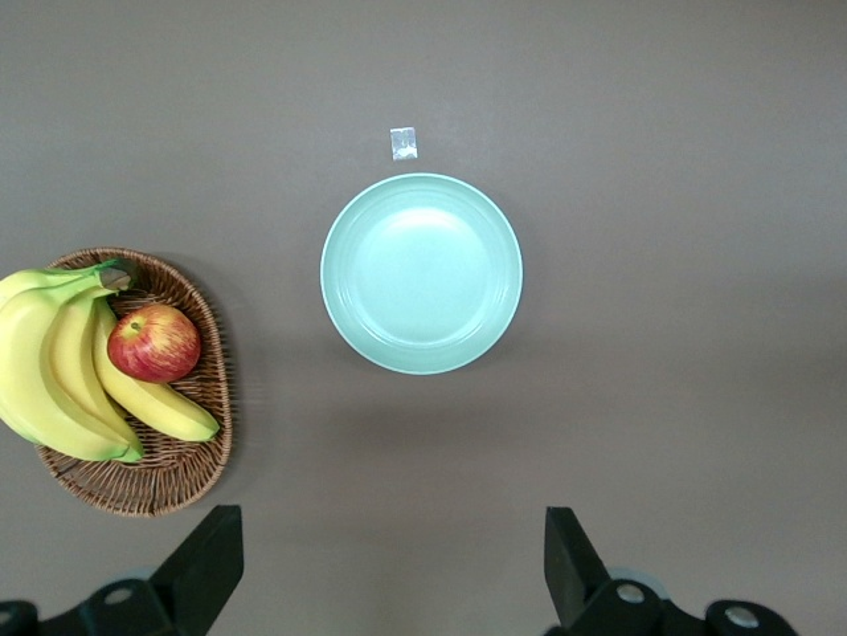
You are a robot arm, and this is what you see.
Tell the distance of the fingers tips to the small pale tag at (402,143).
That's about 417 millimetres.
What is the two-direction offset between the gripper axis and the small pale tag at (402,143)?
Shift 15 millimetres to the left and 209 millimetres up.
